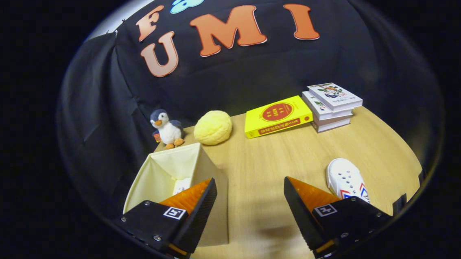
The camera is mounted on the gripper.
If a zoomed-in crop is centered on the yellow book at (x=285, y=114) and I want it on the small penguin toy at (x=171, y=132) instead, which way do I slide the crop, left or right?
left
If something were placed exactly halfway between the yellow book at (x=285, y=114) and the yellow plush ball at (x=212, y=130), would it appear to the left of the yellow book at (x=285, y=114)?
yes
